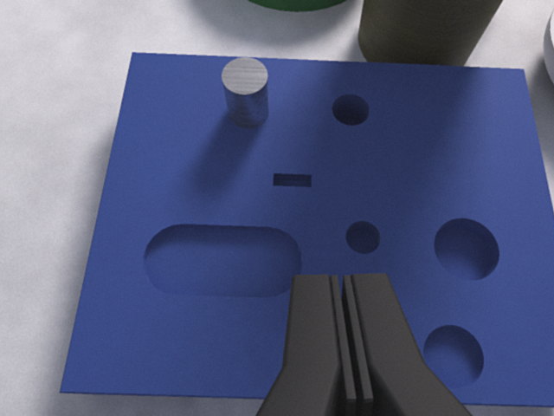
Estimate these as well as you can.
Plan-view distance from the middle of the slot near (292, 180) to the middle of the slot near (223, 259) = 5 centimeters
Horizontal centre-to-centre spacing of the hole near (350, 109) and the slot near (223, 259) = 9 centimeters
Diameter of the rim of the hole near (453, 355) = 2 centimeters
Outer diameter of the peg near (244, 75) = 2 centimeters
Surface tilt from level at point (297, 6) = 90°
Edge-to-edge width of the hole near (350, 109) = 2 centimeters
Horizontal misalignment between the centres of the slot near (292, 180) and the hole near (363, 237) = 4 centimeters
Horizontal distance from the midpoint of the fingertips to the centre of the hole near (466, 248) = 8 centimeters
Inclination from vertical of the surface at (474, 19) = 2°
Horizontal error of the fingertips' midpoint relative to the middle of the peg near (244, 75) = 11 centimeters
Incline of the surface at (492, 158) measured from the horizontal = 0°
